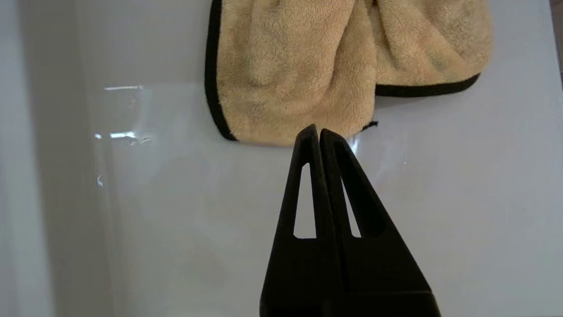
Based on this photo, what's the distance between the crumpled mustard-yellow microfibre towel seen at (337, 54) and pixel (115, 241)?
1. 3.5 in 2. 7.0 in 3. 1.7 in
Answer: 2
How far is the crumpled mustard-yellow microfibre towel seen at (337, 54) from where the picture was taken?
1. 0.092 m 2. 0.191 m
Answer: 2
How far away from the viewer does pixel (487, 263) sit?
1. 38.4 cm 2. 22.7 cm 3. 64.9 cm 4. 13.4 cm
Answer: 2
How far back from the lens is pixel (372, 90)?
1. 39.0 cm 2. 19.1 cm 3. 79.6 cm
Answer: 2
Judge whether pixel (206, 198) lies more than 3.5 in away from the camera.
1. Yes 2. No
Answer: 1
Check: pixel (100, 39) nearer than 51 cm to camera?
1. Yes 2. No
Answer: 1
